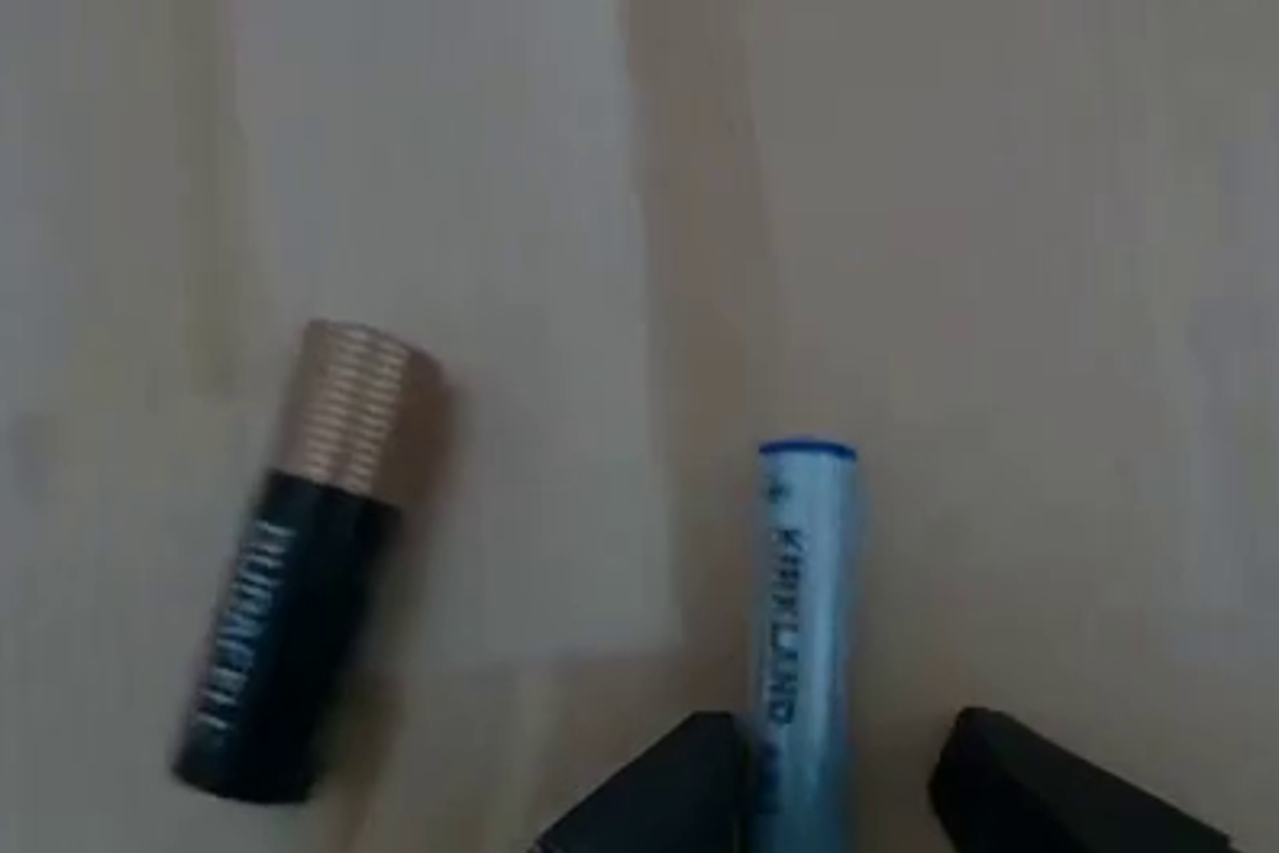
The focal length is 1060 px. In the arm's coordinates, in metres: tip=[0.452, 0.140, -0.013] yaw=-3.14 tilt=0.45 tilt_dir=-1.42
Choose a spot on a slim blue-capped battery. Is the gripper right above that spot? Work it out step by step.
Slim blue-capped battery: at (799, 654)
Going straight down, the gripper lands at: (846, 752)
Offset right in the image ~ -0.004 m
Offset up in the image ~ 0.010 m
Image right, in the arm's axes = (cos(yaw), sin(yaw)) = (cos(-3.14), sin(-3.14)) = (-1.000, -0.002)
Image up, in the arm's axes = (-sin(yaw), cos(yaw)) = (0.002, -1.000)
Move = offset right * image right + offset up * image up = -0.004 * (-1.000, -0.002) + 0.010 * (0.002, -1.000) = (0.004, -0.010) m
Goal = tip + move = (0.452, 0.140) + (0.004, -0.010) = (0.456, 0.130) m
Distance to move = sqrt(0.004**2 + (-0.010)**2) = 0.011 m
Lined up (within 0.02 m)? 0.011 < 0.02, so yes
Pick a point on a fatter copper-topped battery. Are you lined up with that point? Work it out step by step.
Fatter copper-topped battery: at (298, 602)
Going straight down, the gripper lands at: (846, 752)
Offset right in the image ~ -0.051 m
Offset up in the image ~ 0.014 m
Image right, in the arm's axes = (cos(yaw), sin(yaw)) = (cos(-3.14), sin(-3.14)) = (-1.000, -0.002)
Image up, in the arm's axes = (-sin(yaw), cos(yaw)) = (0.002, -1.000)
Move = offset right * image right + offset up * image up = -0.051 * (-1.000, -0.002) + 0.014 * (0.002, -1.000) = (0.051, -0.014) m
Goal = tip + move = (0.452, 0.140) + (0.051, -0.014) = (0.503, 0.126) m
Distance to move = sqrt(0.051**2 + (-0.014)**2) = 0.053 m
Lined up (within 0.02 m)? 0.053 >= 0.02, so no
